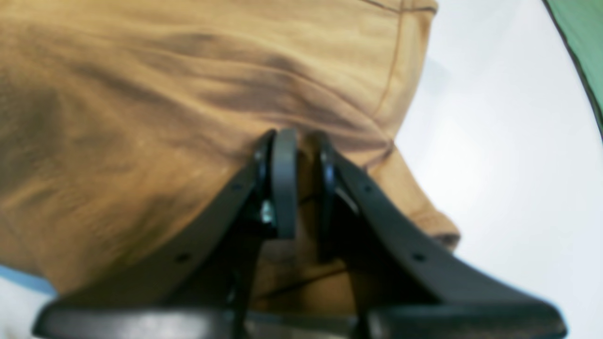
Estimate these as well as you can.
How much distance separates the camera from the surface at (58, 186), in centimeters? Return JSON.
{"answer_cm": 9.2}
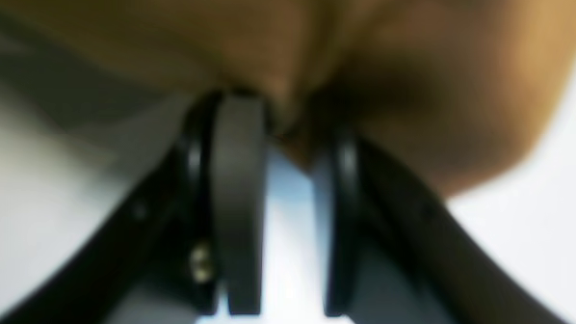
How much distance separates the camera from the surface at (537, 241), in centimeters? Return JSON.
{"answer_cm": 17.6}
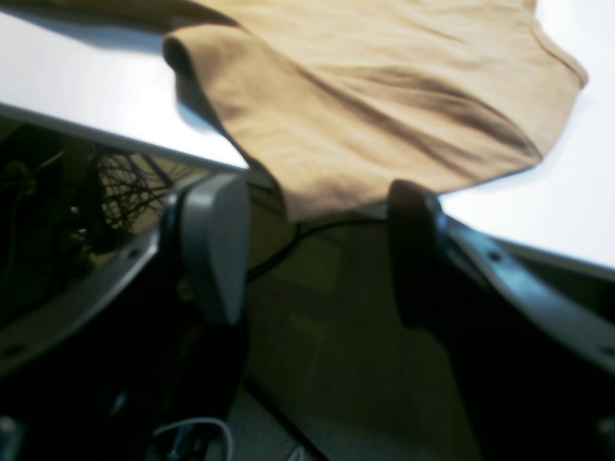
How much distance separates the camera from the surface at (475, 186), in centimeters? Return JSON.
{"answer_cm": 16.3}
